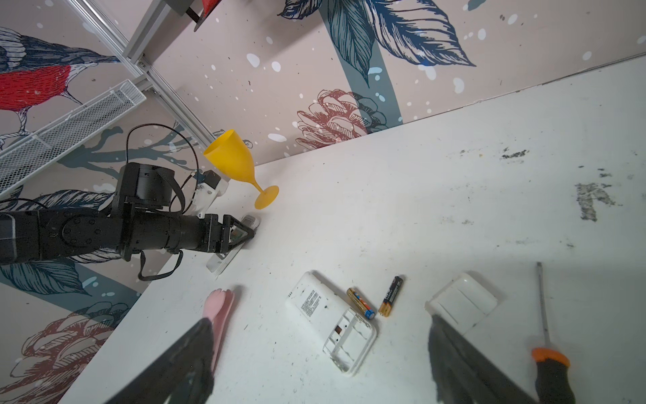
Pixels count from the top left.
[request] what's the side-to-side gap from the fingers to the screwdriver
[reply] right 164 millimeters
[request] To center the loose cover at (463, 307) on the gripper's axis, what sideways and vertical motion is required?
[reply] right 137 millimeters and down 97 millimeters
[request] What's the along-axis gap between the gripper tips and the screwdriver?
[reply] 37 millimeters
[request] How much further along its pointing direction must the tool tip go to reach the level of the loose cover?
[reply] 86 millimeters
